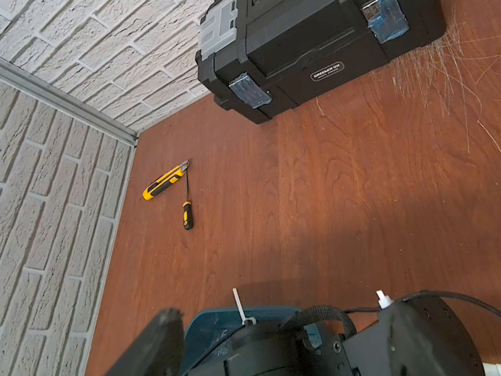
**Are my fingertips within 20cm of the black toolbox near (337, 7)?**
no

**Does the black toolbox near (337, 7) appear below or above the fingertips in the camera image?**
above

